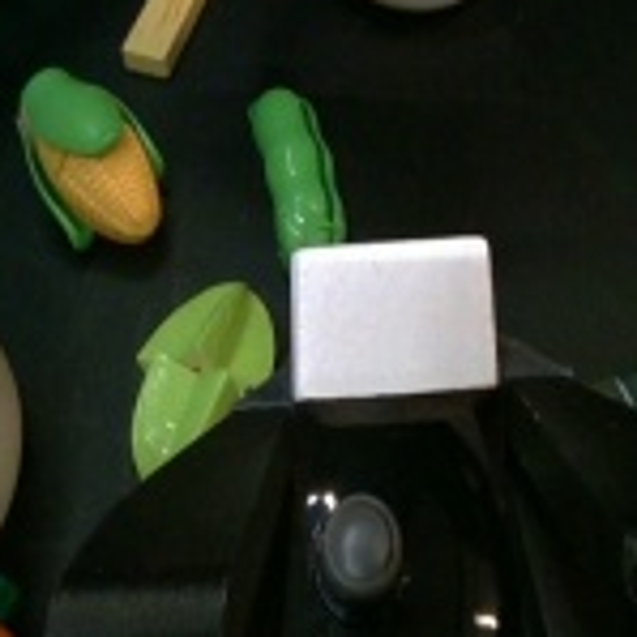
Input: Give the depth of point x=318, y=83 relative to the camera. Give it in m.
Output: 0.360 m
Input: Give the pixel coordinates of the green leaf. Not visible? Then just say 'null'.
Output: x=211, y=369
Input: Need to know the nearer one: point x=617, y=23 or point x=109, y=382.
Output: point x=109, y=382
